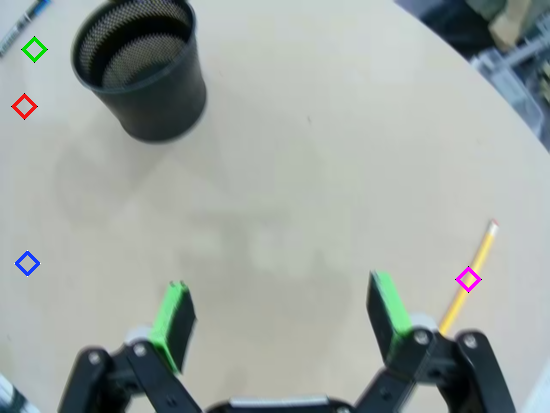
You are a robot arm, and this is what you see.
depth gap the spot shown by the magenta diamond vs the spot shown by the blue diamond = 2.1 inches.
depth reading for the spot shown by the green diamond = 9.1 inches.
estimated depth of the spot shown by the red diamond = 8.9 inches.
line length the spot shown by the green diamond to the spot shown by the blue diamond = 8.9 inches.
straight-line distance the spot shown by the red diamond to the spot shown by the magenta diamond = 19.0 inches.
